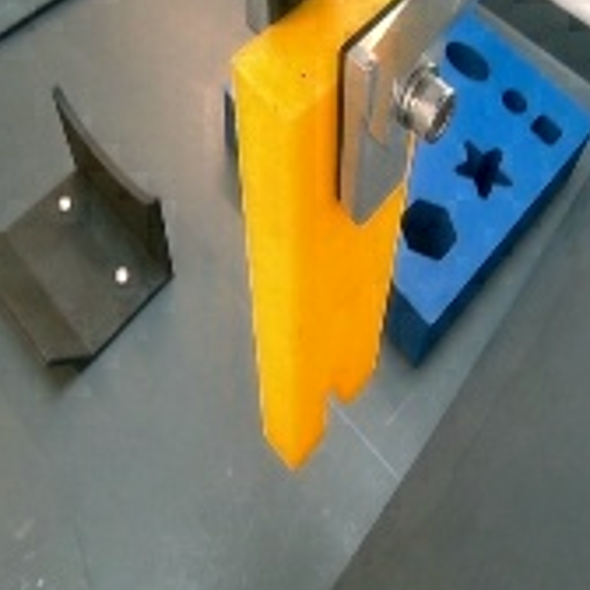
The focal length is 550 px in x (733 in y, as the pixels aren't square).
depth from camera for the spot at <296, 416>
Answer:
21.1 cm.
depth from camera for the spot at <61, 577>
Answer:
34.8 cm.
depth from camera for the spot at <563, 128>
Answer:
45.0 cm.
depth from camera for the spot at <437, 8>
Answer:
10.4 cm.
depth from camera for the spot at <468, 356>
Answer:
41.8 cm.
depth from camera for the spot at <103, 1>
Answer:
56.8 cm.
